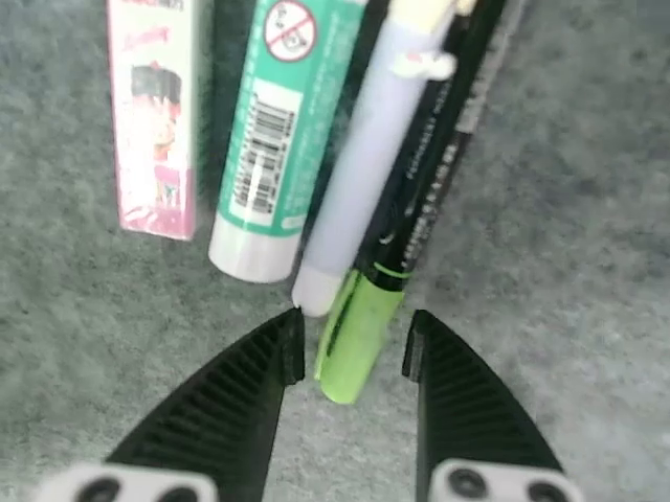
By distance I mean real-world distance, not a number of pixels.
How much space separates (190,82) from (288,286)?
0.059 m

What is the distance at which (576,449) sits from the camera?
0.150 metres

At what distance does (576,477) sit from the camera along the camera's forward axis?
15.5 cm

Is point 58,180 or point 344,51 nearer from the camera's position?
point 344,51

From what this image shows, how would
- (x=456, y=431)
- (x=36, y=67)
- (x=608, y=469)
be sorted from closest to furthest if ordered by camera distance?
(x=456, y=431)
(x=36, y=67)
(x=608, y=469)

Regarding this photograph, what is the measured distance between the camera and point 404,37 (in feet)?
0.309

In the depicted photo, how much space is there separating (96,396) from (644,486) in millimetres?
181

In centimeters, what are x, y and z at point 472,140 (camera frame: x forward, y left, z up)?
(11.2, -3.0, 2.6)

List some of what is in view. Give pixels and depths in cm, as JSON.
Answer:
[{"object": "pink eraser", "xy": [156, 115], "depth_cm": 9.9}, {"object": "green-tipped marker", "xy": [403, 241], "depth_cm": 11.7}, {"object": "glue stick", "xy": [277, 137], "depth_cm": 9.8}, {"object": "lilac pen", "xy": [366, 156], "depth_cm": 10.6}]

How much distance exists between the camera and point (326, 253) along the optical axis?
0.120m

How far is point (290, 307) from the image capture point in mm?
135

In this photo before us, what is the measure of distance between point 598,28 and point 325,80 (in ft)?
0.193

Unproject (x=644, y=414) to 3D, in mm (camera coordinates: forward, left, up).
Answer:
(142, -90, -49)

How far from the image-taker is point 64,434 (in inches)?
6.41

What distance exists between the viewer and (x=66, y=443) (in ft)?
0.539

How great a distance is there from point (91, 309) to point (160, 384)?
0.032 m

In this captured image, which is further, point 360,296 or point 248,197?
point 360,296

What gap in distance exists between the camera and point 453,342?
115 mm
